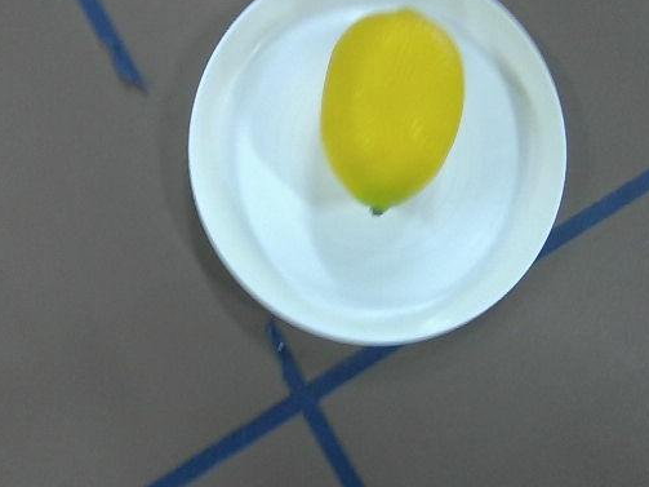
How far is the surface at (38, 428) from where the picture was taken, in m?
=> 0.285 m.
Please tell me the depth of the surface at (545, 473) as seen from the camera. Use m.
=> 0.313 m.
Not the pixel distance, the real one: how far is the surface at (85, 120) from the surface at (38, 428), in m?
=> 0.152 m.
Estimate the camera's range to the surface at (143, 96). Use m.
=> 0.300 m.
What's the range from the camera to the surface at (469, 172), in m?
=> 0.310 m.
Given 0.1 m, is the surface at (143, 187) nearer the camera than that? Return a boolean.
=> False
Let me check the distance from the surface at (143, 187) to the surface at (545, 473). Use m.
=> 0.250 m.
